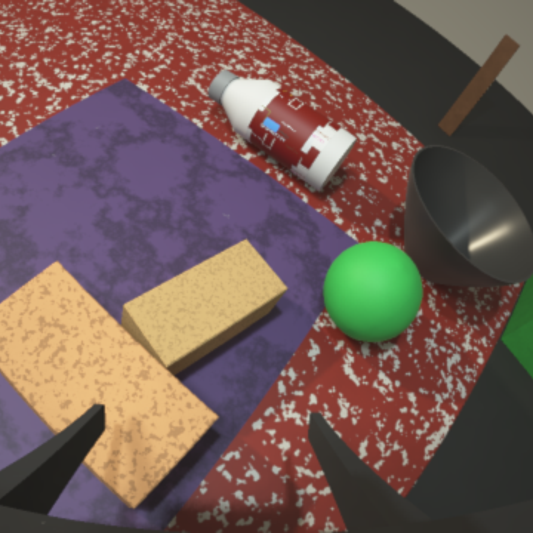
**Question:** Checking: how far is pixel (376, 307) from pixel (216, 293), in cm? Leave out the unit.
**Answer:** 9.4

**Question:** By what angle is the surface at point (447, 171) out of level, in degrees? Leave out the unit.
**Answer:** 64

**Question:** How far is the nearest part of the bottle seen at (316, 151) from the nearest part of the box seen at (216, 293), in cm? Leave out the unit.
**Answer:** 10.2

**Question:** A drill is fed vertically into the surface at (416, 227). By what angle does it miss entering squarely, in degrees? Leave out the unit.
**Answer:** 62

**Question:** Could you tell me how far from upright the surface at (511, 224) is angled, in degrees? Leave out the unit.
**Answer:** 24

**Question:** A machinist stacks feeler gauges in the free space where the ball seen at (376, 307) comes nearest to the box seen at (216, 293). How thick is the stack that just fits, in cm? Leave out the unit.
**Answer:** 3.0

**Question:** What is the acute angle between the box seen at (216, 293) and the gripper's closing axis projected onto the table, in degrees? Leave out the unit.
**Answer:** 40

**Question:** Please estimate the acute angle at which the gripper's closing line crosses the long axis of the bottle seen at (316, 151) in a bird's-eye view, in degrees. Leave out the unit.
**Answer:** 34

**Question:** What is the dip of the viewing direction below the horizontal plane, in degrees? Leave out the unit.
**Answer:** 52

